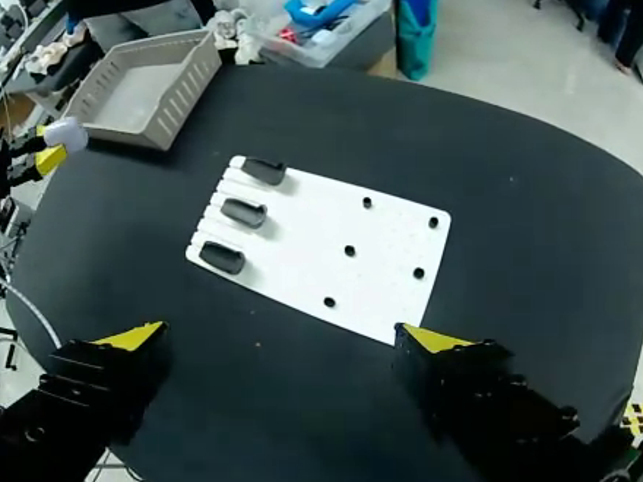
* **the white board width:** 15.7 cm
